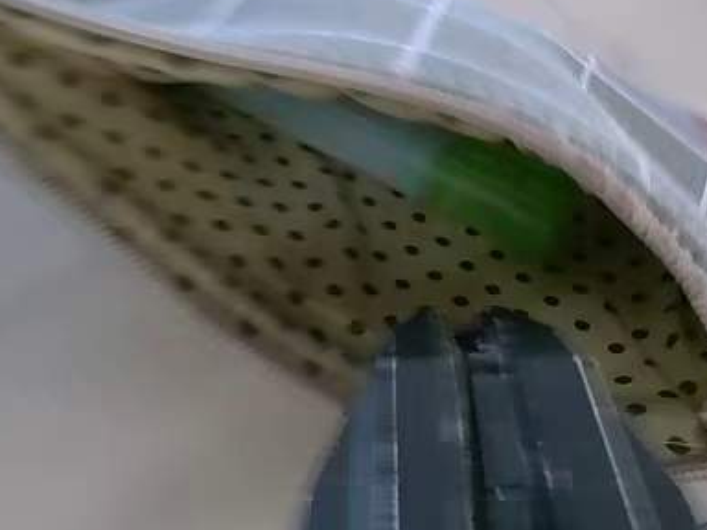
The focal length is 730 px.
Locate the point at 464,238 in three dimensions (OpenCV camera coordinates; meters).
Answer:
(0.021, -0.005, 0.133)

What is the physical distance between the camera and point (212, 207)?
0.135m

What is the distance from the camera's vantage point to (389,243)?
0.133m

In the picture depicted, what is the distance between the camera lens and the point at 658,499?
59 millimetres

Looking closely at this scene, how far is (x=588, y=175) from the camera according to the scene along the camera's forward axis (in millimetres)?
82

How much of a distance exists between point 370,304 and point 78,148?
5.9cm

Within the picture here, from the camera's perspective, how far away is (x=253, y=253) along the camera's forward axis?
134 mm

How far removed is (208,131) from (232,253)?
0.91 inches

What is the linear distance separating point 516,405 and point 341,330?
6.5 cm

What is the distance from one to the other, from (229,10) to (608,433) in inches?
3.28

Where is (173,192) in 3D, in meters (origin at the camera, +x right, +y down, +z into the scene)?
(-0.033, -0.013, 0.135)

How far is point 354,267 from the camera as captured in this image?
0.434 feet

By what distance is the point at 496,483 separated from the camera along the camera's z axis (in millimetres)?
60

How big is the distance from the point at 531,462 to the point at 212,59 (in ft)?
0.213

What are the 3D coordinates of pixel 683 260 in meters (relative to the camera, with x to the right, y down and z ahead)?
(0.039, -0.001, 0.083)

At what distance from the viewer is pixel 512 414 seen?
66 millimetres

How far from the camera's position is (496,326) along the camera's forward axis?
0.080 m
